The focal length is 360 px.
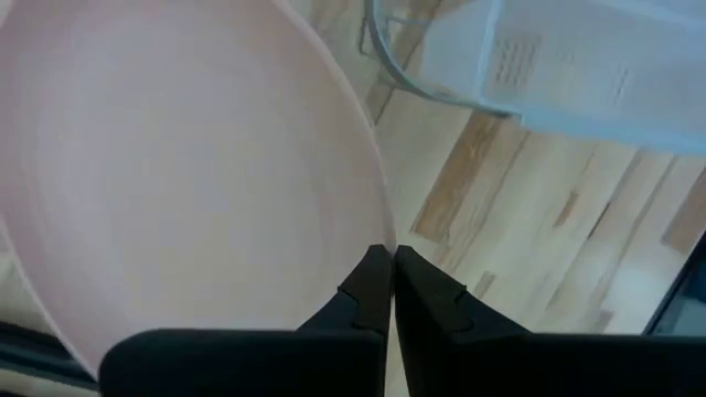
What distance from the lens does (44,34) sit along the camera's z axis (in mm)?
125

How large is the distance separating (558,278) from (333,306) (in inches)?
14.46

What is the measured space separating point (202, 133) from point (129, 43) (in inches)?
1.55

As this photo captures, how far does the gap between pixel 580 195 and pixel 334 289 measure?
12.37 inches

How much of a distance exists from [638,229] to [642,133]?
0.26 meters

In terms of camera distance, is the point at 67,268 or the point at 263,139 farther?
the point at 67,268

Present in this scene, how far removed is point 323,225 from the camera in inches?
5.21

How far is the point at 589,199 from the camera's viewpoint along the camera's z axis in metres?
0.35

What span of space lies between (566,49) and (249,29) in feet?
1.00

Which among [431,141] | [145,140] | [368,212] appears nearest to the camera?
[368,212]

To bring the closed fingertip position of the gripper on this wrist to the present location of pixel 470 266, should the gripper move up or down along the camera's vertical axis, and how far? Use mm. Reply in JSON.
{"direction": "down", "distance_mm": 42}

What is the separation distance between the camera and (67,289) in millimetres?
158

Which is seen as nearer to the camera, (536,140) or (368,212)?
(368,212)

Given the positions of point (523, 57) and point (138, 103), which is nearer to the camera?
point (138, 103)

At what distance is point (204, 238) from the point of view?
14.7 cm

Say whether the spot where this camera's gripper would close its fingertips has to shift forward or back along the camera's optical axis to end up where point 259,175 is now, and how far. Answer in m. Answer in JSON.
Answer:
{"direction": "forward", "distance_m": 0.026}

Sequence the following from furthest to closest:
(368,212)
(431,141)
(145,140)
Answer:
1. (431,141)
2. (145,140)
3. (368,212)

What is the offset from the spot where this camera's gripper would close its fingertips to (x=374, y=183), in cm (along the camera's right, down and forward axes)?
(-0.4, -2.5, 0.7)

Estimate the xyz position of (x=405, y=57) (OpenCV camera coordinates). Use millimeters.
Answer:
(39, -114, 283)

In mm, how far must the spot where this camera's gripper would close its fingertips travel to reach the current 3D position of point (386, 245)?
9

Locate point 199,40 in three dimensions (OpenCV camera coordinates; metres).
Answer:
(-0.054, -0.055, 0.121)

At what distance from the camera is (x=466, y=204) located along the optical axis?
32.2 cm

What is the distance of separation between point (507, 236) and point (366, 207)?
0.26 meters

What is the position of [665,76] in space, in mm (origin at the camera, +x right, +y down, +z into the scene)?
(296, -120, 338)

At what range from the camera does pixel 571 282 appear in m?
0.37

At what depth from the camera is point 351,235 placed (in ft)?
0.42

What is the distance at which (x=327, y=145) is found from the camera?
0.399 ft
